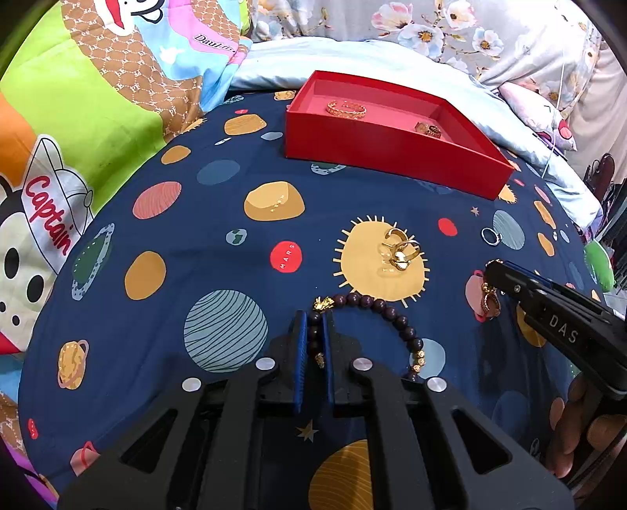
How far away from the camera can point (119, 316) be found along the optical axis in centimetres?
11.2

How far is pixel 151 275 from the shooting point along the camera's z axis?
0.432ft

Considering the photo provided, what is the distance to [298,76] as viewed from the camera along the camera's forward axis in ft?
1.106

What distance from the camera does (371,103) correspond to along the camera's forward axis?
35.0cm

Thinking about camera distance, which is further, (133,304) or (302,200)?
(302,200)

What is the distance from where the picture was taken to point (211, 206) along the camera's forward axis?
172mm

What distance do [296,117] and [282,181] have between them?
0.058 metres

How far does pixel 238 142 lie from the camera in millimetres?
236

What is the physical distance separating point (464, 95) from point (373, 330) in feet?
2.645

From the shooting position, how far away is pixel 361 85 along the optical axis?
33.2 centimetres

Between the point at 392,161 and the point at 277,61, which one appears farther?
the point at 277,61

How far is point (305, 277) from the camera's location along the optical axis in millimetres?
144

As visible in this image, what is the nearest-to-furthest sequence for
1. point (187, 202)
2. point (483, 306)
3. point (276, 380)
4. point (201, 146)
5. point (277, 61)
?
point (276, 380), point (483, 306), point (187, 202), point (201, 146), point (277, 61)

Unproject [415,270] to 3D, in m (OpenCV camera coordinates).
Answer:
(0.070, 0.010, 0.156)

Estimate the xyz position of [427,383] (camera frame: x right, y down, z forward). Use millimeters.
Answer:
(35, 40, 61)

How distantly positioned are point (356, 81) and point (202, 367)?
0.435 metres

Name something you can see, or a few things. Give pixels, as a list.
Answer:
- bead bracelet (376,310)

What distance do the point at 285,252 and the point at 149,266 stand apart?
0.309ft
